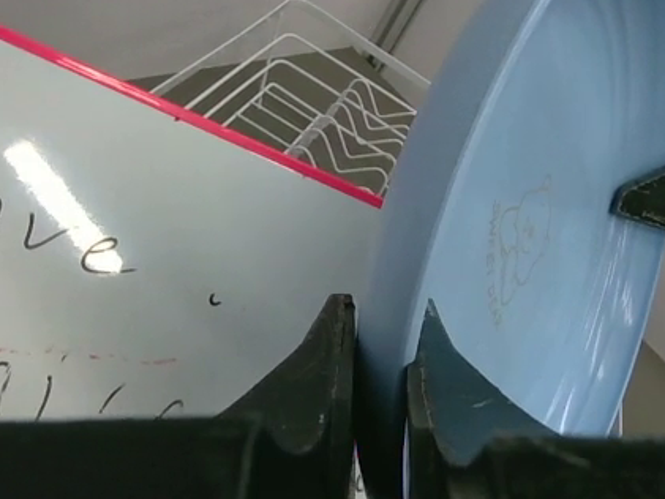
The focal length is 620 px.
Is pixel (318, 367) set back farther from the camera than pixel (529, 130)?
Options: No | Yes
No
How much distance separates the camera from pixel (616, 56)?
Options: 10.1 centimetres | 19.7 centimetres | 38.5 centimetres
19.7 centimetres
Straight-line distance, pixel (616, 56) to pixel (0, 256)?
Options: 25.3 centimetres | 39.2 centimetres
25.3 centimetres
